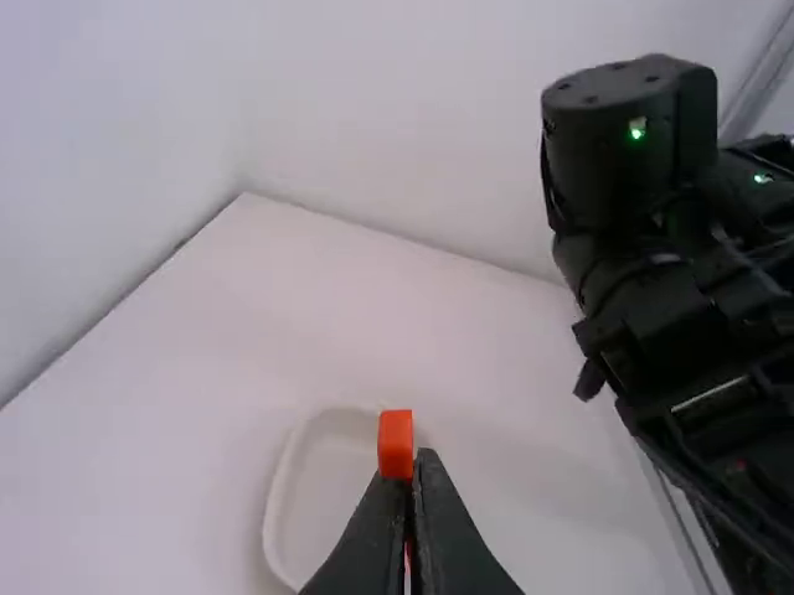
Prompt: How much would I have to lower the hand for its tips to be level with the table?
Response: To bring its tips level with the table, the hand must descend 31.5 cm.

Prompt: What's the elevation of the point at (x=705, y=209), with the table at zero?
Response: Measured up from the table, the point at (x=705, y=209) is at 35.0 cm.

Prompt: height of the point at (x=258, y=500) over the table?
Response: Relative to the table, the height of the point at (x=258, y=500) is 0.0 cm.

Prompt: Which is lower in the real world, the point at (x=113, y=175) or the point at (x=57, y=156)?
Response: The one that's lower is the point at (x=113, y=175).

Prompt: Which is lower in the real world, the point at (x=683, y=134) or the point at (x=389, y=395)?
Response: Of the point at (x=683, y=134) and the point at (x=389, y=395), the point at (x=389, y=395) is lower.

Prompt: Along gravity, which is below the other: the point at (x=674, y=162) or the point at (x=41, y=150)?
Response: The one that's lower is the point at (x=41, y=150).

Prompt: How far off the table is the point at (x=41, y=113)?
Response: The point at (x=41, y=113) is 22.7 cm above the table.

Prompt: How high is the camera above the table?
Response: The camera is 39.1 cm above the table.

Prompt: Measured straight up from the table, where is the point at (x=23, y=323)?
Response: The point at (x=23, y=323) is 4.7 cm above the table.

